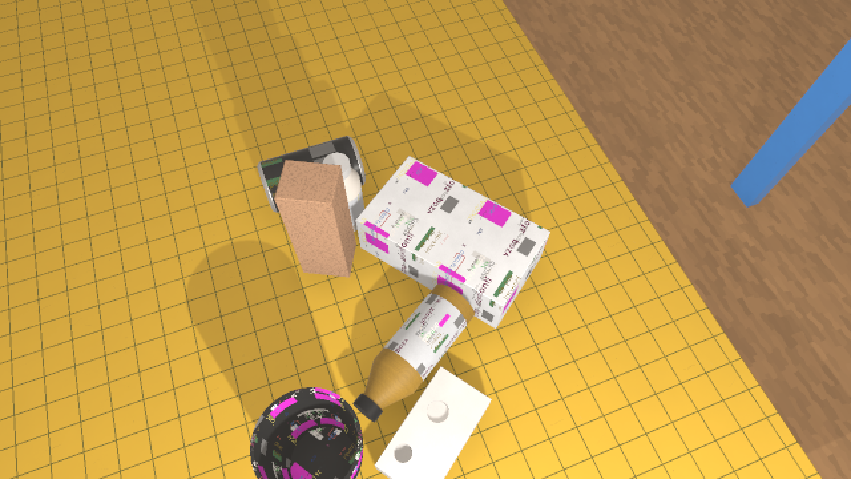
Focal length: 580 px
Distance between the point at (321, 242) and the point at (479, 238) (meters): 0.175
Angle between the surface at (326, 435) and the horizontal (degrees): 0
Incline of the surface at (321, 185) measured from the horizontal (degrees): 0
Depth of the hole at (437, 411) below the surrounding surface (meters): 0.004
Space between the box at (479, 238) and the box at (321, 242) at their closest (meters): 0.006
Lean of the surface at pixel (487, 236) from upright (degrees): 90
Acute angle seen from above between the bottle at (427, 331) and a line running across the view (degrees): 52
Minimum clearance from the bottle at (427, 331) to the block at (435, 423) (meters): 0.005
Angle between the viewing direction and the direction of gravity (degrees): 29
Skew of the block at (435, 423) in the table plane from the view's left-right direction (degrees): 56
